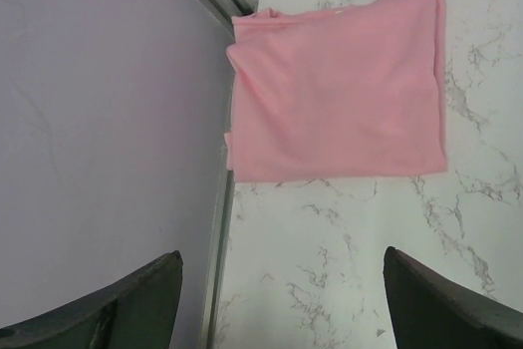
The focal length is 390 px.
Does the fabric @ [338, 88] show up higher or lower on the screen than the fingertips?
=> Higher.
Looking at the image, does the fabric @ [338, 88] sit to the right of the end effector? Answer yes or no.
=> Yes.
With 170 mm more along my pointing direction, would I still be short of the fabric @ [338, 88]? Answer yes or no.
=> Yes.
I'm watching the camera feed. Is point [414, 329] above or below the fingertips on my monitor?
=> Below.
